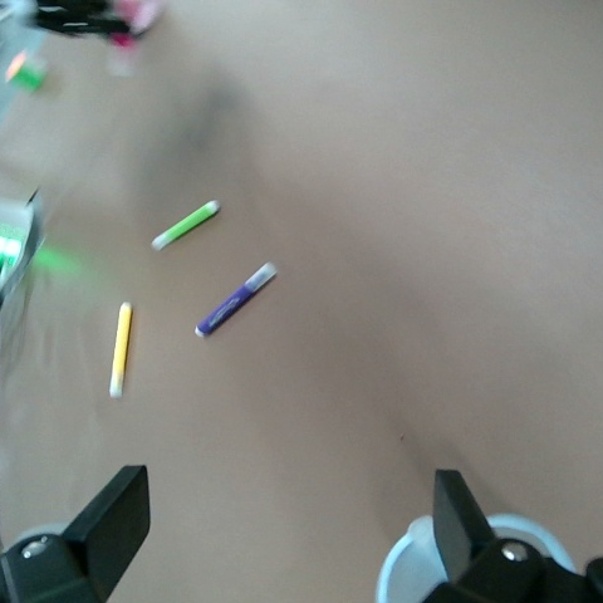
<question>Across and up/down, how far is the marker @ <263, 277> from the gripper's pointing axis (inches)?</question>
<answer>It's 2.3 in left and 1.8 in up.</answer>
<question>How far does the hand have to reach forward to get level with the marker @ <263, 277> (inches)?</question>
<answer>The marker @ <263, 277>: 15.0 in.</answer>
